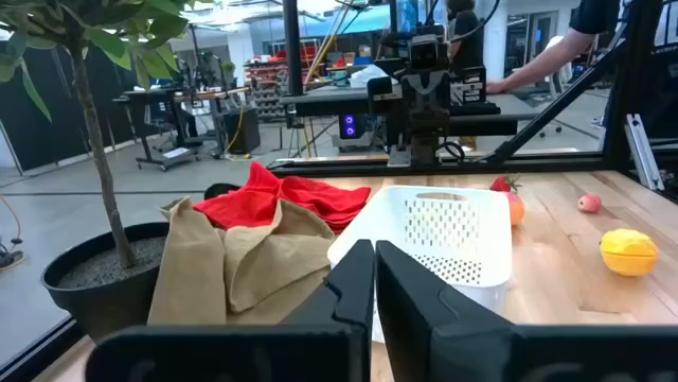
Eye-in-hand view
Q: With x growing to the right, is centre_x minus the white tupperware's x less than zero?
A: yes
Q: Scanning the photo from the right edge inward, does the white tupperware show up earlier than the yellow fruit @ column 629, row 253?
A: no
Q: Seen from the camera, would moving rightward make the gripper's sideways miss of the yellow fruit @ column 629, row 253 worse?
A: no
